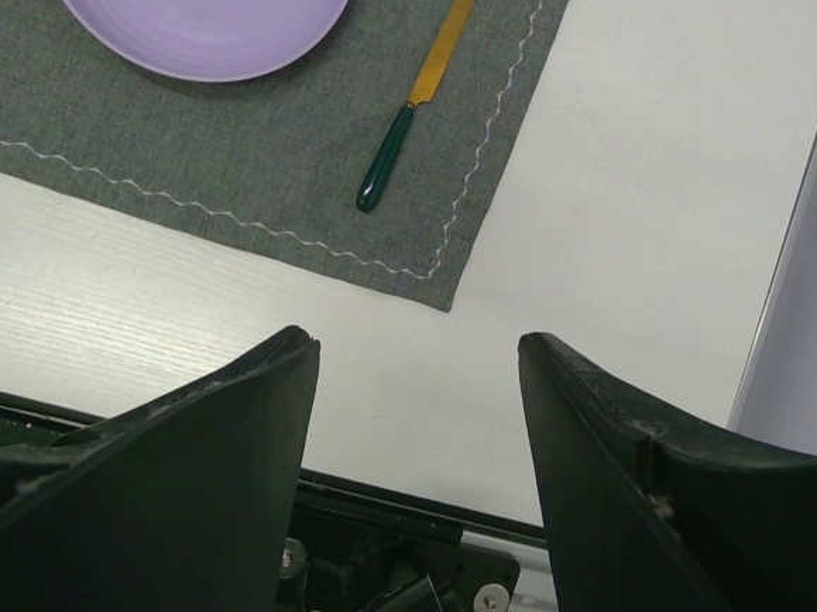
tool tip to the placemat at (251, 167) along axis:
22.3 centimetres.
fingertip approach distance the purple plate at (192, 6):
29.4 centimetres.
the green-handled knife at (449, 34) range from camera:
41.2 centimetres.
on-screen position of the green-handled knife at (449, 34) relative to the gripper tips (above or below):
Above.
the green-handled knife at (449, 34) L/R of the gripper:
Right.
